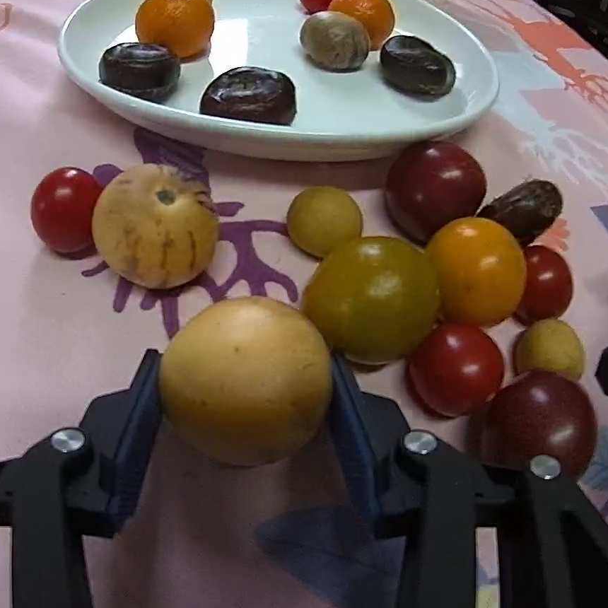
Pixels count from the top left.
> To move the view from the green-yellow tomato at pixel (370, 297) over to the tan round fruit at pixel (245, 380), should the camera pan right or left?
left
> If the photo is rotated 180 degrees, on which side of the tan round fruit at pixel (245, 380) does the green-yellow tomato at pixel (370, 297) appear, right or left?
left
